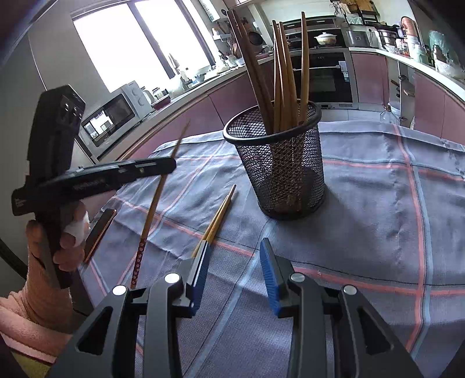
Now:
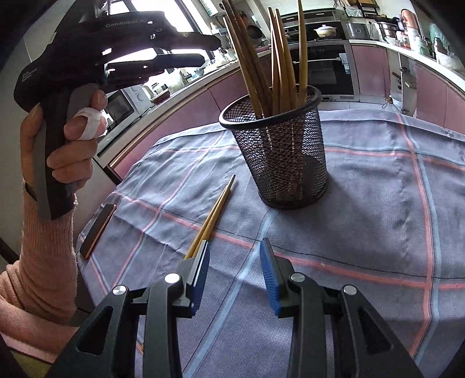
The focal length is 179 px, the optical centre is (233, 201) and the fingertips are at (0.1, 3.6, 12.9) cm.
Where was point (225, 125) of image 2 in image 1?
[229, 140]
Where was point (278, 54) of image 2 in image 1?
[281, 69]
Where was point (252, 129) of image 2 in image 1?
[254, 145]
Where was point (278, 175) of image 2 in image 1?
[278, 188]
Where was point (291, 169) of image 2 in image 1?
[290, 182]
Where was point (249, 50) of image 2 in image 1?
[251, 60]
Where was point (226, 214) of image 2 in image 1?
[227, 224]
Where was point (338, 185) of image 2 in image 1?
[335, 197]
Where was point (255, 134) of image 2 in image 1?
[256, 148]
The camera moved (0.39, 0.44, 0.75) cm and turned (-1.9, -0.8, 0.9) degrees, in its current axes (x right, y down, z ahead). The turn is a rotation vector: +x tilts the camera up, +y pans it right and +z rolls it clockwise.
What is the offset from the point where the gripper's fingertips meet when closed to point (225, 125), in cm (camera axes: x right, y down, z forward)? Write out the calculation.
In image 1: (229, 140)
Lens distortion: small
With the camera's turn undone = (229, 140) rotated by (1.9, 0.8, -0.9) degrees = (230, 133)
Parallax in y = 133 − 125 = 8 px, too small to triangulate
Depth ≈ 12.8 cm
Right of the camera ≈ -0.6 cm
Down from the camera ≈ -5.8 cm
Offset = (right, down, depth) − fingertips = (-0.6, -5.8, 12.8) − (0.1, 3.6, 12.9) = (-0.7, -9.4, -0.1) cm
If I closed now, would that point be between the fingertips? no
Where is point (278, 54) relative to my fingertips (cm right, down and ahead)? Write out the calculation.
In image 1: (281, 69)
Lens distortion: too large to triangulate
Depth ≈ 12.6 cm
Right of the camera ≈ 4.4 cm
Down from the camera ≈ -14.3 cm
Offset = (right, down, depth) − fingertips = (4.4, -14.3, 12.6) − (0.1, 3.6, 12.9) = (4.3, -17.9, -0.3) cm
If I closed now, would that point be between the fingertips? no
